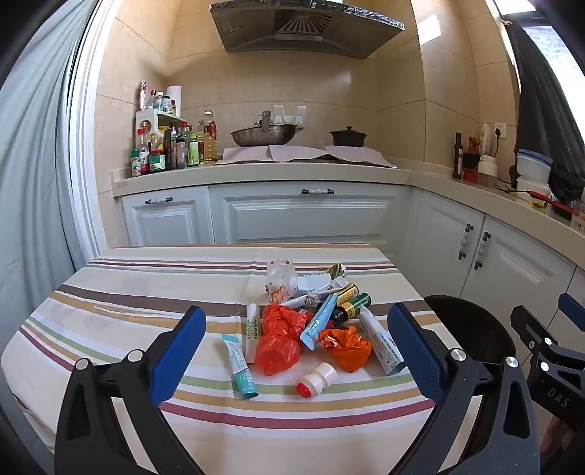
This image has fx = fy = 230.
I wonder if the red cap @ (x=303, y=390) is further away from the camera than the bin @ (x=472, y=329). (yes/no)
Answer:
no
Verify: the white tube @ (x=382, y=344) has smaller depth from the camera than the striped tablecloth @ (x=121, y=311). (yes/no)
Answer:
yes
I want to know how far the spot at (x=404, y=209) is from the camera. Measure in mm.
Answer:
877 mm
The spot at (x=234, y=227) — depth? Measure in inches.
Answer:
32.2 in
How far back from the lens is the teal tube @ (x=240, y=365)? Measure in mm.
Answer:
208 mm
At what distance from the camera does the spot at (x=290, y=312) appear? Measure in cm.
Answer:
24.5 cm
